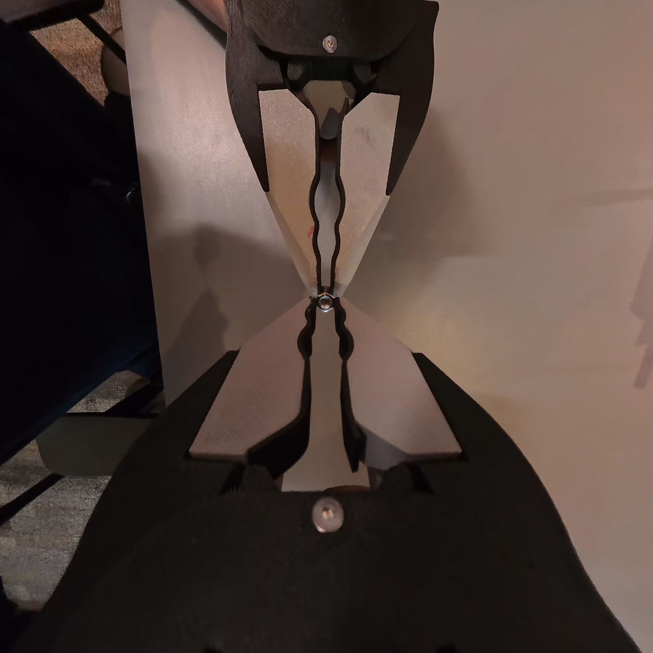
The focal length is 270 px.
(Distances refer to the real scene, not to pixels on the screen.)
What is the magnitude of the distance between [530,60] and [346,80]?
0.188 m

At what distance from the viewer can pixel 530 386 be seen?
26.2 centimetres

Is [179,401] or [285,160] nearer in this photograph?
[179,401]

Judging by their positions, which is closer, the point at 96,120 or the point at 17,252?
the point at 17,252

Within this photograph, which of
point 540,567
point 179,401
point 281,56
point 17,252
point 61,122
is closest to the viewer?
point 540,567

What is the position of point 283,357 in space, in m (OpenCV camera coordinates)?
(-0.014, 0.011, 0.093)

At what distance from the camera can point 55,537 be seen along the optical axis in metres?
1.317

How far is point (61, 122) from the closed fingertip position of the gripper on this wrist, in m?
0.291

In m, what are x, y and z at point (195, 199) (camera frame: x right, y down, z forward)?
(-0.118, -0.114, 0.246)

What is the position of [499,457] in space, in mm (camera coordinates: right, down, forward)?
(40, 30, 63)

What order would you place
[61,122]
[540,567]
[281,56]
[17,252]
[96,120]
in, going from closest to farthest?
[540,567] < [281,56] < [17,252] < [61,122] < [96,120]

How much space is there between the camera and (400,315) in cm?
25.7

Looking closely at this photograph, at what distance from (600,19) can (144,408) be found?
2.330 ft

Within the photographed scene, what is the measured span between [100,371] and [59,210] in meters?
0.166

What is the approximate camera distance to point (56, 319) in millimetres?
243

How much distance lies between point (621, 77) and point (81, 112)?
450 millimetres

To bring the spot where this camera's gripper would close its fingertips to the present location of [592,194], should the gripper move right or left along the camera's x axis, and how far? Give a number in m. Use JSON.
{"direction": "right", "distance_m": 0.220}

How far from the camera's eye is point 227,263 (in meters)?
0.257

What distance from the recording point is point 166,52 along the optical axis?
0.733ft

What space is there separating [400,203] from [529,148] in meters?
0.108

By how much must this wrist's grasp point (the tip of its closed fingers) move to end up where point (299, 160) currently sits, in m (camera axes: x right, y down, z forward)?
(-0.013, -0.065, -0.022)

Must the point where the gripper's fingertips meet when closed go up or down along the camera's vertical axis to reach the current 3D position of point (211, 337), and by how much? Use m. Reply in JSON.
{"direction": "down", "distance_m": 0.026}

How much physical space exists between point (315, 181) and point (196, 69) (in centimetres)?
19.5

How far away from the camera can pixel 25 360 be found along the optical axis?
8.74 inches

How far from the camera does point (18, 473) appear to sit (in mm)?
1255

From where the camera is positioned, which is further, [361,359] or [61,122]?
[61,122]

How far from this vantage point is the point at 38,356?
0.231 metres
